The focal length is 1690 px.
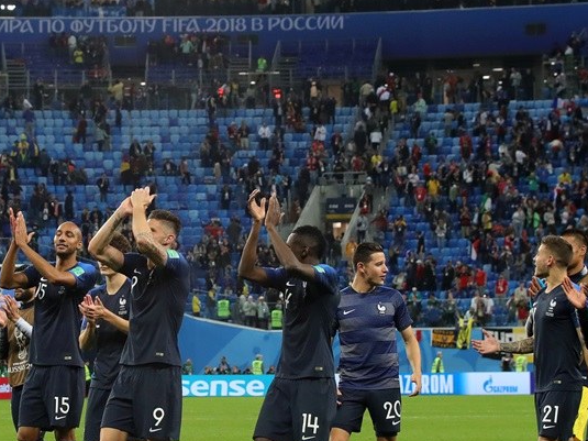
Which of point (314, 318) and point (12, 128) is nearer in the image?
point (314, 318)

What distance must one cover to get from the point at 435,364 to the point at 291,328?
3468cm

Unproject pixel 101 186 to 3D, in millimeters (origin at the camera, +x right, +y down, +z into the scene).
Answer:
(-6714, -1189, 58668)

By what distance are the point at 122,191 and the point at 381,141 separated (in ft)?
32.1

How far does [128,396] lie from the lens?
1453 centimetres

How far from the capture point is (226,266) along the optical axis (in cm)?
5351

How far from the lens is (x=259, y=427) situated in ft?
46.8

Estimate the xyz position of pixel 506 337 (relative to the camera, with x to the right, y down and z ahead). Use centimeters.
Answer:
(603, 332, 4846)

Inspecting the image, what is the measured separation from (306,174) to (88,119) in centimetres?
970

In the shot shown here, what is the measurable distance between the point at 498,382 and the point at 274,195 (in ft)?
119

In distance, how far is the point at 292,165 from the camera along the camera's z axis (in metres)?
61.3

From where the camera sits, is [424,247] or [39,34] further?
[39,34]

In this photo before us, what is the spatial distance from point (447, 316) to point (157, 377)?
1372 inches

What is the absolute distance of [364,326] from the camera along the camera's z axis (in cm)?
1613

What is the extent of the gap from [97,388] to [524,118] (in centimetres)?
4611

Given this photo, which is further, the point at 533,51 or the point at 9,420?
the point at 533,51

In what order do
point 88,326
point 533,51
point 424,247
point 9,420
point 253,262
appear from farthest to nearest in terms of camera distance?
point 533,51
point 424,247
point 9,420
point 88,326
point 253,262

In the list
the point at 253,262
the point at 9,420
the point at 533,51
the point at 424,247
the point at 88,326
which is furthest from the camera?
the point at 533,51

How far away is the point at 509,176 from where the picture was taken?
58420mm

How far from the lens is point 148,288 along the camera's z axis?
14.6m

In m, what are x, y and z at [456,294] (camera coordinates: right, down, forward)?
(4.94, 2.24, 51.62)

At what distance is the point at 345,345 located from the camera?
53.2 ft

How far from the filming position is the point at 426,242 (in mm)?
56298
